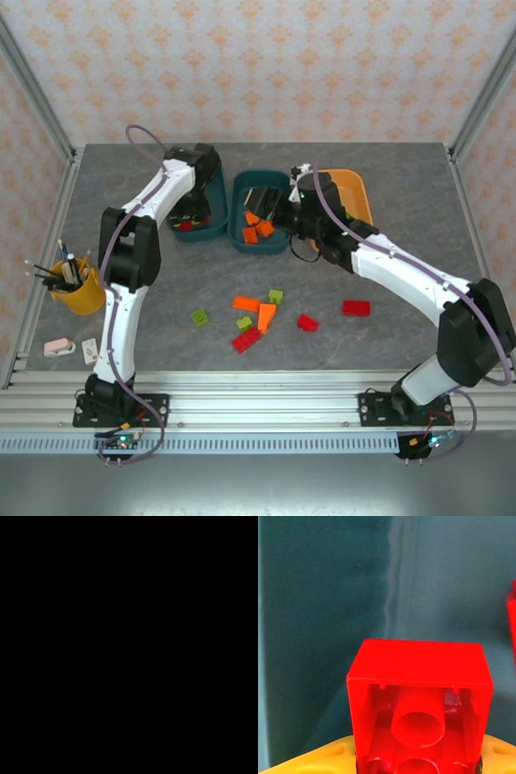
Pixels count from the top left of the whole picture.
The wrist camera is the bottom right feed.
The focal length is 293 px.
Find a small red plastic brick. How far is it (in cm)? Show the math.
Position in the image: (419, 689)
Edge pixels: (353, 730), (485, 730)
Apparent size = 485 − 353 = 132 px
Physical size ≈ 3.2 cm
Distance from the camera = focal length × physical size / apparent size = 293 × 3.2 / 132 = 7.1 cm
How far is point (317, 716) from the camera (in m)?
0.09
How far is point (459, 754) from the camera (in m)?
0.08
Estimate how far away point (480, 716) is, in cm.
6.9
